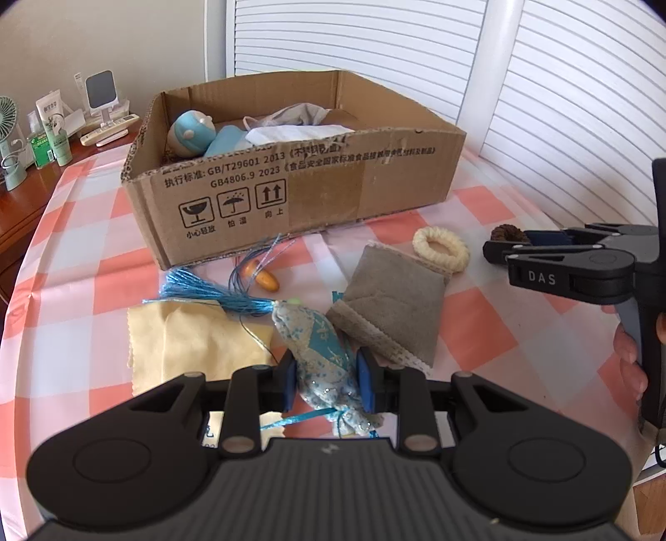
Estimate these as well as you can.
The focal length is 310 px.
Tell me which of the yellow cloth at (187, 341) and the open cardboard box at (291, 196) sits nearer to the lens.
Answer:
the yellow cloth
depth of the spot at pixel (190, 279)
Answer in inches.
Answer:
approx. 7.7 inches
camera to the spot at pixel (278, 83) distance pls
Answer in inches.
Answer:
approx. 13.6 inches
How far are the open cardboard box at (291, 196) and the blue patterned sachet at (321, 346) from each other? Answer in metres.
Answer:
approx. 0.108 metres
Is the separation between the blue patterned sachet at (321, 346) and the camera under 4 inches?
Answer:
no
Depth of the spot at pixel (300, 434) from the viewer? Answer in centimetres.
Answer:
approx. 14.1 centimetres
